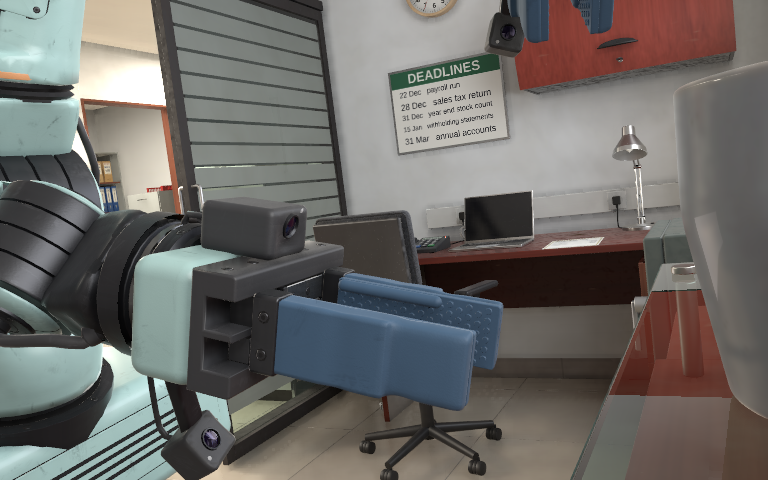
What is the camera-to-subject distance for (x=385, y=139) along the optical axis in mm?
3629

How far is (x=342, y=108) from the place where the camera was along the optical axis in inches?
146.54

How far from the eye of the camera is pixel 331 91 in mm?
3717

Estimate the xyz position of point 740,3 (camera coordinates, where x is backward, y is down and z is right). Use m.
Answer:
(-2.828, -1.007, 1.518)

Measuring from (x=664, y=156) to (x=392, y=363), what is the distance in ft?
10.158

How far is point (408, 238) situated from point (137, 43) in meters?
4.397

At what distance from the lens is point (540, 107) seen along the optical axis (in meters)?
3.246

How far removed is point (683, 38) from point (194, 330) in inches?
111.19

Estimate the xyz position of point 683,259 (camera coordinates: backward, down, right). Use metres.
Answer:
(-1.553, 0.046, 0.700)

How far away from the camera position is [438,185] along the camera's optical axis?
352.7cm

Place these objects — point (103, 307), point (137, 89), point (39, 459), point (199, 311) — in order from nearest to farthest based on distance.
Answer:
point (199, 311) < point (103, 307) < point (39, 459) < point (137, 89)

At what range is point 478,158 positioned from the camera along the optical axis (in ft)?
11.198

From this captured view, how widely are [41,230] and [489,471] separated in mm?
2306

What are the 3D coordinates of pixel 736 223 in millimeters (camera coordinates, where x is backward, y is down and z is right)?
(-241, -6, 128)

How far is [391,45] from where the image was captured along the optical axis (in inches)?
139.69

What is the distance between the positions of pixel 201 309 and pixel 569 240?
272.7cm

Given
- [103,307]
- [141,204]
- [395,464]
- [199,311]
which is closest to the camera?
[199,311]

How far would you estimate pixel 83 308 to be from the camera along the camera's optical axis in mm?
292

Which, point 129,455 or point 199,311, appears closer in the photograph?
point 199,311

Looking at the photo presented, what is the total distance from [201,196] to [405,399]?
1.373 m

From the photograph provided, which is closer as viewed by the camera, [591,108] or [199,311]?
[199,311]

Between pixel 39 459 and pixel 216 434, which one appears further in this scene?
pixel 39 459

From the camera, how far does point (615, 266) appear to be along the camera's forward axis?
121.95 inches
